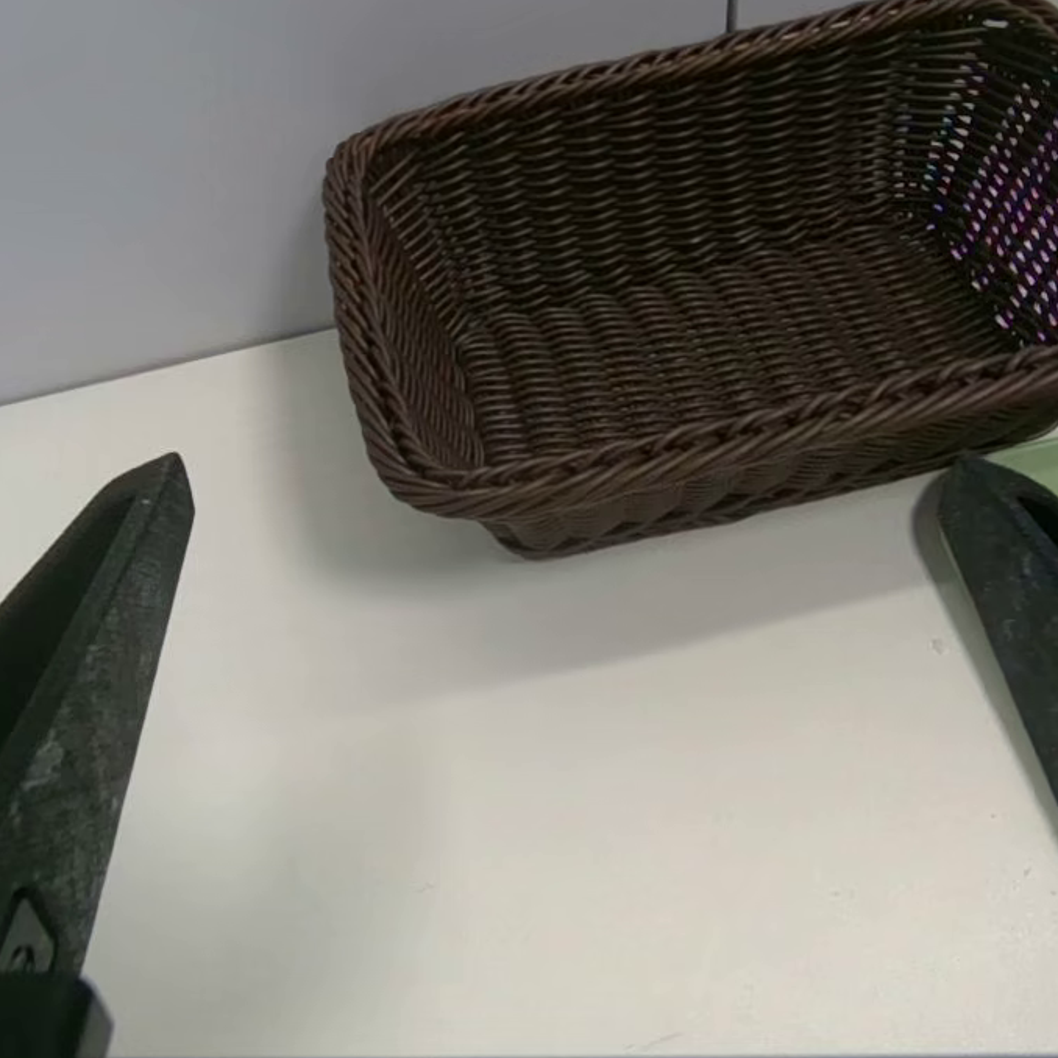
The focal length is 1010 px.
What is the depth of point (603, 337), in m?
0.459
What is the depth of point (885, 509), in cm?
39.8
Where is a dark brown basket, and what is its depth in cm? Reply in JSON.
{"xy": [752, 267], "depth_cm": 46.7}
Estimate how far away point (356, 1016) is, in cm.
32.7
